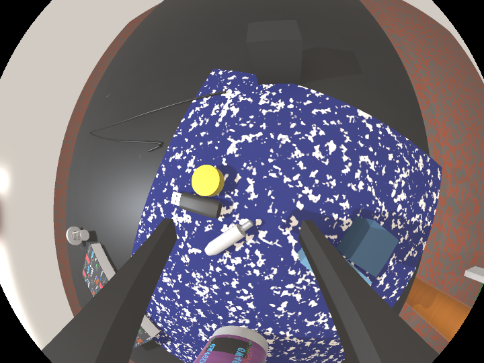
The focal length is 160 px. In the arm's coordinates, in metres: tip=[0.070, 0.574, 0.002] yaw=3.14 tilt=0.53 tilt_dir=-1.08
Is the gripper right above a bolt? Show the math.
Bolt: at (76, 235)
Where the gripper would land: (250, 223)
Offset right in the image ≈ -0.306 m
Offset up in the image ≈ -0.058 m
Image right, in the arm's axes = (cos(yaw), sin(yaw)) = (cos(3.14), sin(3.14)) = (-1.000, 0.002)
Image up, in the arm's axes = (-sin(yaw), cos(yaw)) = (-0.002, -1.000)
Move = offset right × image right + offset up × image up = -0.306 × (-1.000, 0.002) + (-0.058) × (-0.002, -1.000) = (0.306, 0.057) m
Goal = tip + move = (0.070, 0.574) + (0.306, 0.057) = (0.376, 0.631) m
Distance to move = √(0.306² + 0.057²) = 0.311 m
Lined up (within 0.02 m)? 0.311 ≥ 0.02, so no
